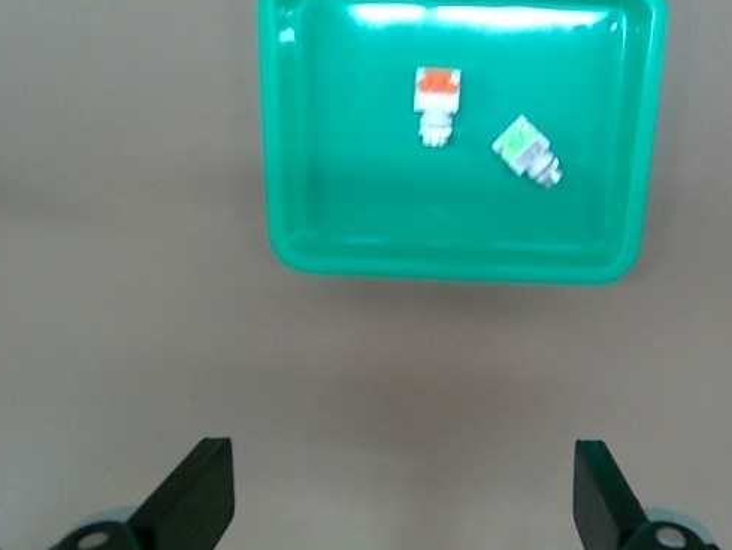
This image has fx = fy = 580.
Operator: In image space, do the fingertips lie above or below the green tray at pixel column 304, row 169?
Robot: Below.
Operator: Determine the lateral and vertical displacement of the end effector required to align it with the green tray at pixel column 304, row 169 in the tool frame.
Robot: Left 0.117 metres, then up 0.088 metres.
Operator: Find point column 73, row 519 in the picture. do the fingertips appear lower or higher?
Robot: Higher.
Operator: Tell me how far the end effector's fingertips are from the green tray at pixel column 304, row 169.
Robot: About 0.401 metres.
